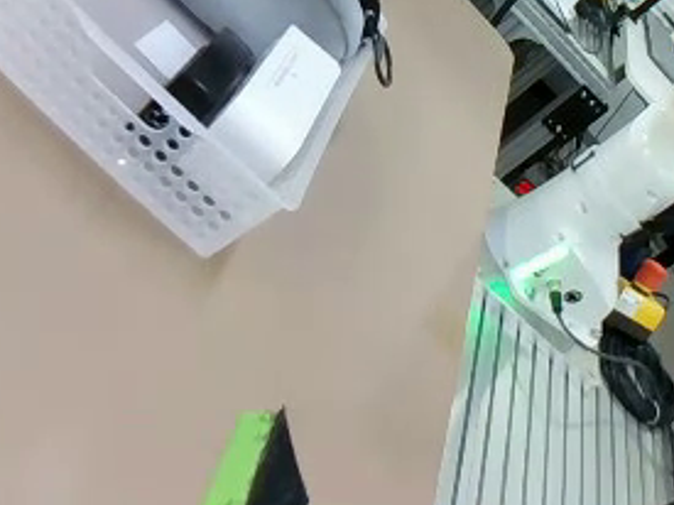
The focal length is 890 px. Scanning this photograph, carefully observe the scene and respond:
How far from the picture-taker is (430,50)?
36.69 inches

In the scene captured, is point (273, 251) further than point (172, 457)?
Yes

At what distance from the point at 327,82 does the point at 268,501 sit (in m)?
0.465

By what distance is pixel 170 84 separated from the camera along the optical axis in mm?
549

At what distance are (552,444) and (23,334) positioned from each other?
68.1 cm

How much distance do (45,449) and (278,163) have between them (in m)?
0.210

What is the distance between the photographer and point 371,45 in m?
0.641

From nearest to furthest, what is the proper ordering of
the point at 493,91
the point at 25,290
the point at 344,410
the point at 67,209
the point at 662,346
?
the point at 25,290 → the point at 67,209 → the point at 344,410 → the point at 493,91 → the point at 662,346

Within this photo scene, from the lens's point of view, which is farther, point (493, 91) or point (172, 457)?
point (493, 91)

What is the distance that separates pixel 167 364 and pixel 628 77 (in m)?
1.724

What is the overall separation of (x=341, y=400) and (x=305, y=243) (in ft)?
0.376

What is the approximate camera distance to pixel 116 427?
413 mm

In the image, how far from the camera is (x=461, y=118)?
2.903 ft

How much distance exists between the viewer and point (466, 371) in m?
0.897

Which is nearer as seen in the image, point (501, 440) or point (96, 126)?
point (96, 126)

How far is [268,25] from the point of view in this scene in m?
0.624

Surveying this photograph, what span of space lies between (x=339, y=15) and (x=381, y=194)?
0.149m

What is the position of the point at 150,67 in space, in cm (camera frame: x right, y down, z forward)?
(-12.5, -11.9, 57.1)

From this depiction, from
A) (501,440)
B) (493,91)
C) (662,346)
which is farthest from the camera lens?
(662,346)

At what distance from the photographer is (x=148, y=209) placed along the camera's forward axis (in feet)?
1.655

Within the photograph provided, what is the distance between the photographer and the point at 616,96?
1906mm

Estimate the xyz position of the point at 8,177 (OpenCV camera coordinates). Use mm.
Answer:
(-172, -35, 442)

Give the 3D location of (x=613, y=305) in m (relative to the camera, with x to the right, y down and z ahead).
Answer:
(0.343, 0.070, 1.074)
